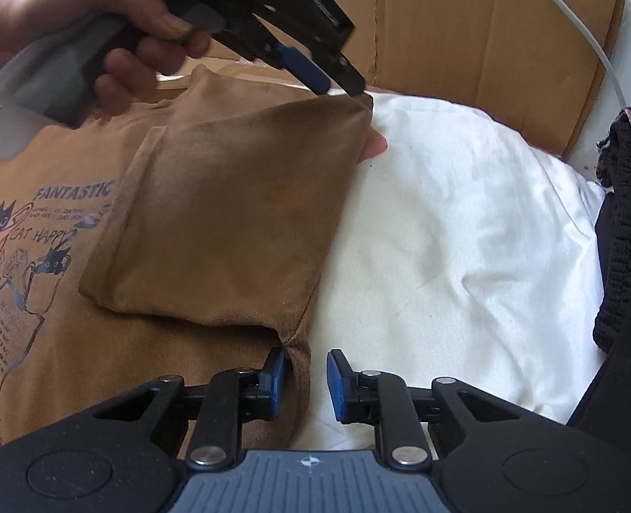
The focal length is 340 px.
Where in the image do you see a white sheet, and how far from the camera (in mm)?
(453, 239), 206 mm

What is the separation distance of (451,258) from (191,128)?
0.23 meters

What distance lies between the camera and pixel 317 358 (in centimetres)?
16.2

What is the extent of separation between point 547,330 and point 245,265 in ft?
0.60

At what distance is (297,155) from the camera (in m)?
0.25

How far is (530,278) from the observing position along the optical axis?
7.41 inches

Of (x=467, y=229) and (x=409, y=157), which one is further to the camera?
(x=409, y=157)

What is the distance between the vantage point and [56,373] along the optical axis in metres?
0.15

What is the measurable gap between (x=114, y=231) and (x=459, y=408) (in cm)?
22.7

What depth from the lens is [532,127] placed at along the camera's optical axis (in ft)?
0.93

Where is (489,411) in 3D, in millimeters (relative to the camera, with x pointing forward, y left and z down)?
(72, -44, 38)

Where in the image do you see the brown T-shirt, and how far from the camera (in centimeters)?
(63, 239), 21.1 centimeters

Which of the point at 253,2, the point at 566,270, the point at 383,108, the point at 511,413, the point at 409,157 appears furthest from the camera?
the point at 383,108

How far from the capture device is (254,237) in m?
0.20

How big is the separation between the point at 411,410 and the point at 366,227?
5.87 inches

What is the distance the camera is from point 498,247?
0.658 feet

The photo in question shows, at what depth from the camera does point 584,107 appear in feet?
0.76

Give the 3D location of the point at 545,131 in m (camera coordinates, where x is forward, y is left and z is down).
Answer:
(0.278, -0.235, -0.131)

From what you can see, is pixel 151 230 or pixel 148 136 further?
pixel 148 136
